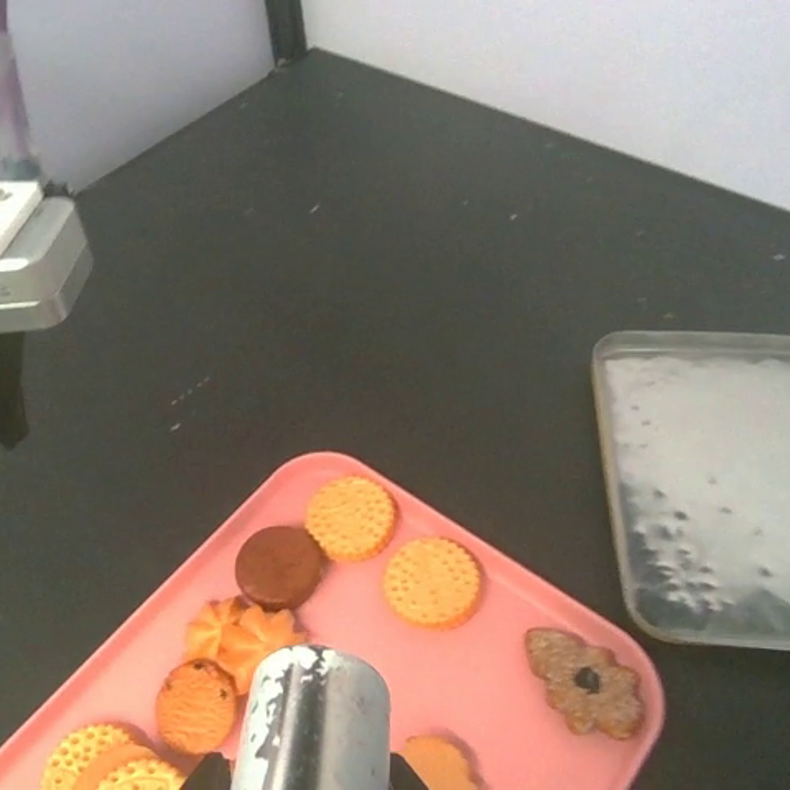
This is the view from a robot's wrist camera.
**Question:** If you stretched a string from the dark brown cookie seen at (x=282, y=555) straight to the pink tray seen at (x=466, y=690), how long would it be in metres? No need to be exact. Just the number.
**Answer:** 0.11

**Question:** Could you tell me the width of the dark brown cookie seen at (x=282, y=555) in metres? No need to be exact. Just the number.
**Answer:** 0.04

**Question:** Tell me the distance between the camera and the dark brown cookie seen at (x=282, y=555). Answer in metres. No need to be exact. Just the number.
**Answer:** 0.36

